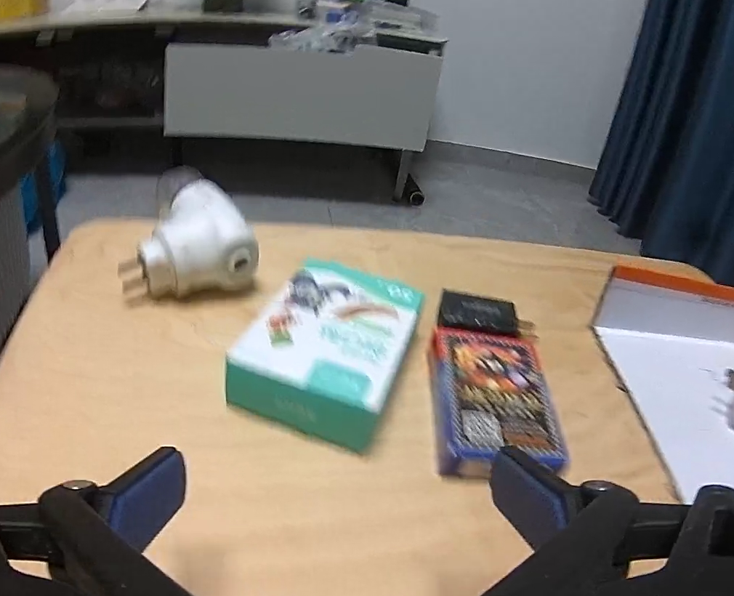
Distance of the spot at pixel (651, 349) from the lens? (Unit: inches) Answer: 13.5 inches
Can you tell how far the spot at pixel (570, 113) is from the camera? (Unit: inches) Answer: 67.1 inches
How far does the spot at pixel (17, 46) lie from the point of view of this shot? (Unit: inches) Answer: 39.6 inches
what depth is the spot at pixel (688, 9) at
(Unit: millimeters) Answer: 1199 millimeters
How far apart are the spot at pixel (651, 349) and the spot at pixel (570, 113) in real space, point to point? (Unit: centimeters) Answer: 160.2 centimeters
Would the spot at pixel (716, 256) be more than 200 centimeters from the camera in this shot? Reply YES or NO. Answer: NO
